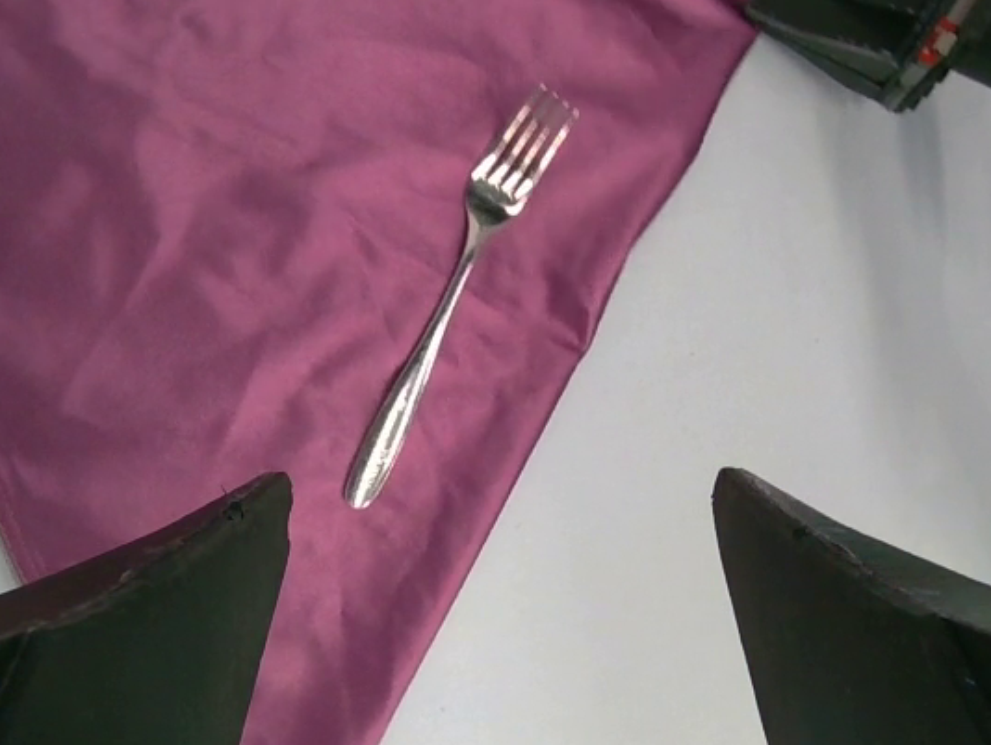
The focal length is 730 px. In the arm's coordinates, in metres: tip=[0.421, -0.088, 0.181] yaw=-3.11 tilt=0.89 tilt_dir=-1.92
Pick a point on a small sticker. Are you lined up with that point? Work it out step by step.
Small sticker: pixel (936, 43)
Spot straight below the gripper: (334, 412)
Error right in the image ≈ 0.256 m
Error up in the image ≈ 0.159 m
Image right, in the arm's axes = (cos(yaw), sin(yaw)) = (cos(-3.11), sin(-3.11)) = (-1.000, -0.032)
Image up, in the arm's axes = (-sin(yaw), cos(yaw)) = (0.032, -1.000)
Move = error right * image right + error up * image up = 0.256 * (-1.000, -0.032) + 0.159 * (0.032, -1.000) = (-0.251, -0.167) m
Goal = tip + move = (0.421, -0.088) + (-0.251, -0.167) = (0.170, -0.255) m
Length of the move = sqrt((-0.251)^2 + (-0.167)^2) = 0.301 m
Lined up (within 0.02 m)? 0.301 >= 0.02, so no
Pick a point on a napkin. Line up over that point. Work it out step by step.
Napkin: pixel (188, 229)
Spot straight below the gripper: (334, 412)
Error right in the image ≈ -0.052 m
Error up in the image ≈ 0.071 m
Image right, in the arm's axes = (cos(yaw), sin(yaw)) = (cos(-3.11), sin(-3.11)) = (-1.000, -0.032)
Image up, in the arm's axes = (-sin(yaw), cos(yaw)) = (0.032, -1.000)
Move = error right * image right + error up * image up = -0.052 * (-1.000, -0.032) + 0.071 * (0.032, -1.000) = (0.054, -0.069) m
Goal = tip + move = (0.421, -0.088) + (0.054, -0.069) = (0.475, -0.157) m
Length of the move = sqrt(0.054^2 + (-0.069)^2) = 0.088 m
Already lined up (within 0.02 m)? 0.088 >= 0.02, so no
